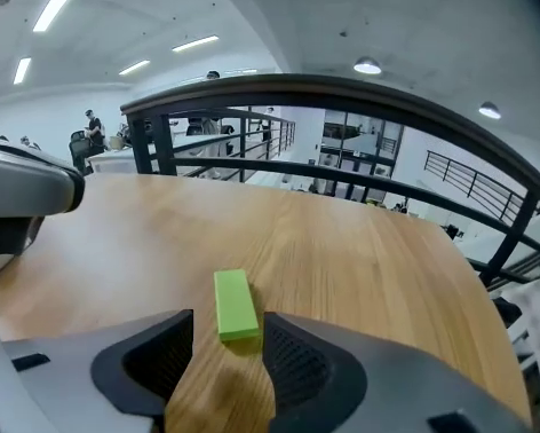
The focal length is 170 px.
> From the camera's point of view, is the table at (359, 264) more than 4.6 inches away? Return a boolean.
true
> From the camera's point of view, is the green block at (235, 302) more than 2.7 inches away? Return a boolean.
true
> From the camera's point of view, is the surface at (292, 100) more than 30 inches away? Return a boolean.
false
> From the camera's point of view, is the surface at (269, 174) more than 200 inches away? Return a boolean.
false
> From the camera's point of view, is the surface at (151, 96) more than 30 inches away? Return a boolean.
false
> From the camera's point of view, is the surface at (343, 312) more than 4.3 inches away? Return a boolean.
true
